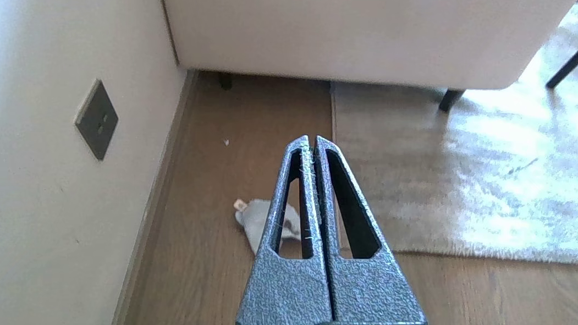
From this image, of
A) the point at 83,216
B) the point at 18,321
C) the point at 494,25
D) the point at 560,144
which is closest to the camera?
the point at 18,321

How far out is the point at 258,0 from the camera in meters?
0.732

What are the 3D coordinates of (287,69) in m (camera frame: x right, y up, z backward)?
(-0.005, 0.225, -0.876)

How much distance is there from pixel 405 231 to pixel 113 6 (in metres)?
0.724

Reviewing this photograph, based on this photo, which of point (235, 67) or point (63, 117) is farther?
point (235, 67)

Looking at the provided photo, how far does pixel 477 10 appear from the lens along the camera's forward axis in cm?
74.1

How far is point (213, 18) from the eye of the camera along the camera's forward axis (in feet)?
2.513

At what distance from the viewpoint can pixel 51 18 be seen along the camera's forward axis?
38.4 centimetres

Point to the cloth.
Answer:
(258, 220)

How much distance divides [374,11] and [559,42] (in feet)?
3.228

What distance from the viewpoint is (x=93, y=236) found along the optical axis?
1.696 feet

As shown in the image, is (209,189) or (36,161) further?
(209,189)

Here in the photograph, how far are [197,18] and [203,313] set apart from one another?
0.610 metres

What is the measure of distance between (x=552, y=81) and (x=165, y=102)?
117.2cm

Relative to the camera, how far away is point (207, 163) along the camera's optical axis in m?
0.903

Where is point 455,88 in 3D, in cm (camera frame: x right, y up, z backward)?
(41.8, 18.5, -91.9)

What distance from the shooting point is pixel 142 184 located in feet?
2.293

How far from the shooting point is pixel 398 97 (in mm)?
1083
